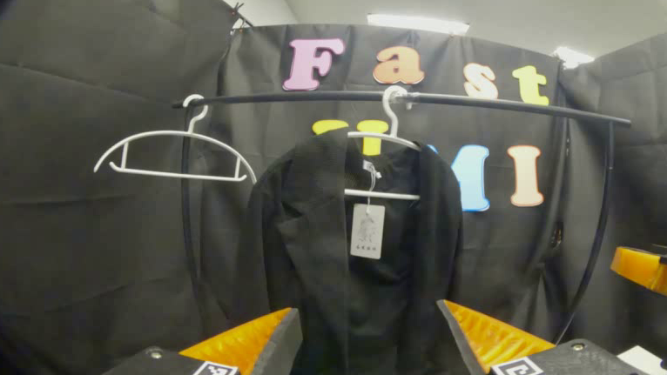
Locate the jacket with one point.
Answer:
(352,261)

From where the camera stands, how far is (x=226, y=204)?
1159 mm

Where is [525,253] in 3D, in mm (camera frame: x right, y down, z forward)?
(844, 358, 996)

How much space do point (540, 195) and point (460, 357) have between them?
1.168 metres

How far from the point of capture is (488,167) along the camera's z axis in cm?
100.6

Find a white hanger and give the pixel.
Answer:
(392,137)

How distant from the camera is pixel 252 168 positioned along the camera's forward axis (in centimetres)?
120.6

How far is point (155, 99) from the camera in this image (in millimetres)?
885

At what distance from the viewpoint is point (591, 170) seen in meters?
0.723

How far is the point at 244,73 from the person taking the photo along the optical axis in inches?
49.95

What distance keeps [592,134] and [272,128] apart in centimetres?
141.6

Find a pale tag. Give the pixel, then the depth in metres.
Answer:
(367,231), 0.428 metres

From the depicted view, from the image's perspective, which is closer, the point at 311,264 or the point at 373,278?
the point at 311,264

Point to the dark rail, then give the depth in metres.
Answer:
[417, 98], 0.428 metres

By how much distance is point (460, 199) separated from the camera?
46.5cm

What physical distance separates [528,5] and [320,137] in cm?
308.7

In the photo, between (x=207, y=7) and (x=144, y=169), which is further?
(x=207, y=7)

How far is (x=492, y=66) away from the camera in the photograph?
1024 millimetres

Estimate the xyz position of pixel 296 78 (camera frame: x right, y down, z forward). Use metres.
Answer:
(-0.193, -0.598, 1.256)

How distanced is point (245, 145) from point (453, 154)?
0.910 m

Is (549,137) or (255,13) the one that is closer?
(549,137)

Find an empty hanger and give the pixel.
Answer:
(173, 153)
